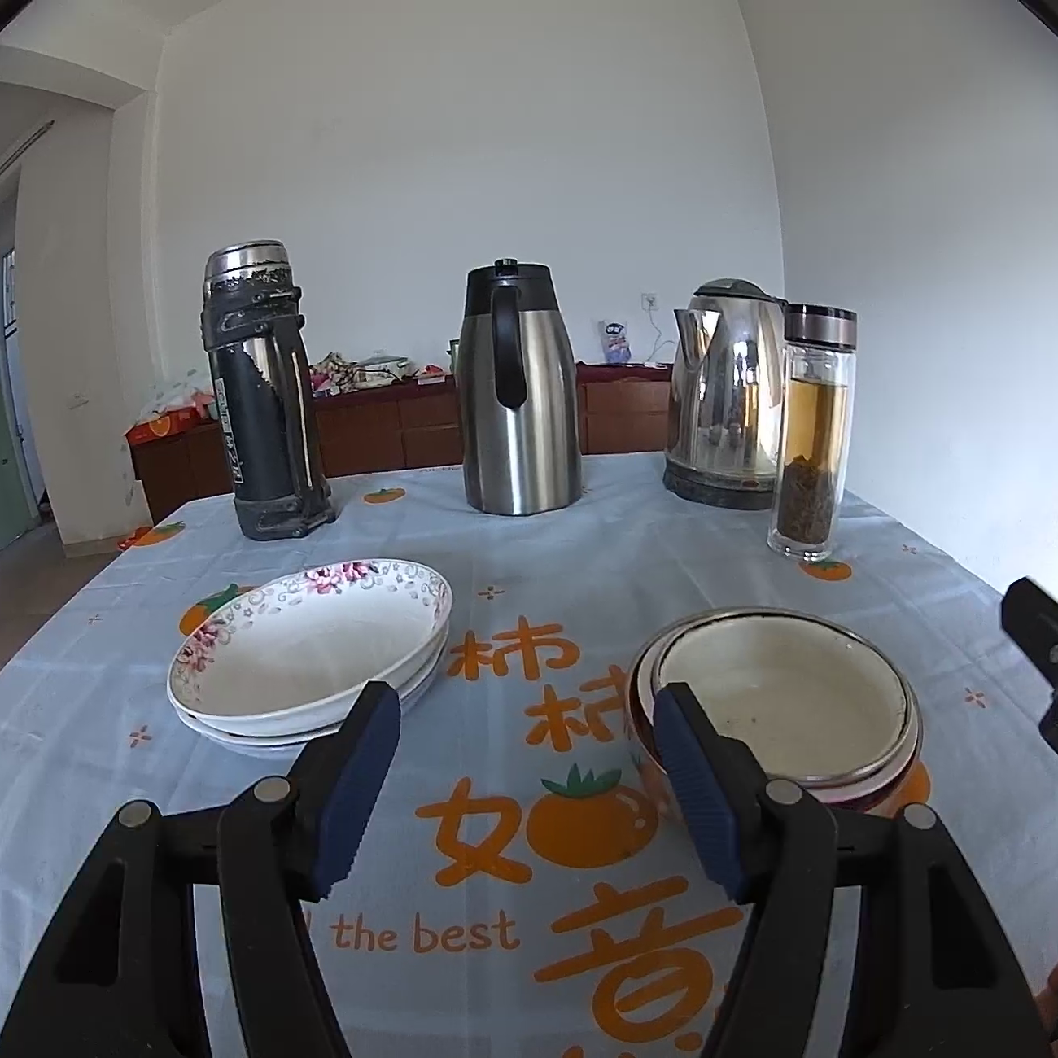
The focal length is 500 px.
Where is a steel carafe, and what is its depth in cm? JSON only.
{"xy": [518, 391], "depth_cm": 42.5}
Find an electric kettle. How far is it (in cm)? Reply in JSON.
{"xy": [729, 391], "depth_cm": 47.3}
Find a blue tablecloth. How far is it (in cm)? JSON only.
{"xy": [503, 814], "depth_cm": 20.1}
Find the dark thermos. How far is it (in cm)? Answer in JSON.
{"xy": [262, 391], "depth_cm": 43.8}
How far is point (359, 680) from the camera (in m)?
0.287
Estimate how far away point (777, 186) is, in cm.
187.1
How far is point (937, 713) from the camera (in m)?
0.209
